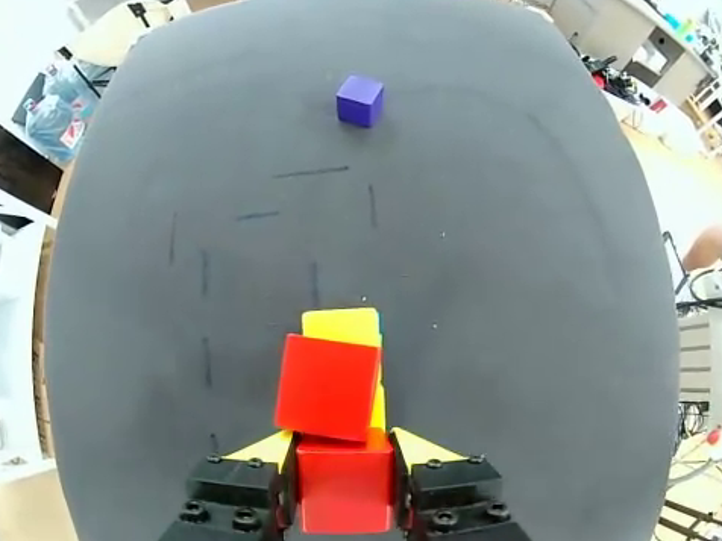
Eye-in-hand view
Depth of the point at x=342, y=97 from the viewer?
0.230 m.
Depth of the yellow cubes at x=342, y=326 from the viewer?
0.129 m.
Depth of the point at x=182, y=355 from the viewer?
0.206 m.
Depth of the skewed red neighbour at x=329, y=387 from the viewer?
0.092 m.
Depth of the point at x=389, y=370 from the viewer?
0.206 m.
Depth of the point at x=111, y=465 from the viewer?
0.176 m.
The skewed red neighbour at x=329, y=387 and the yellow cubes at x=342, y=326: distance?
0.039 m.
